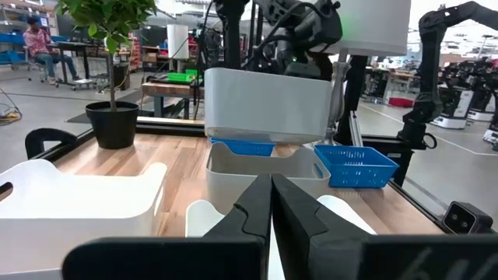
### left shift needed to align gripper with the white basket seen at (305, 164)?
No.

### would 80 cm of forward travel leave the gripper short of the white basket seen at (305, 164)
No.

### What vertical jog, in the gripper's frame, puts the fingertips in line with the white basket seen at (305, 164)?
17.1 cm down.

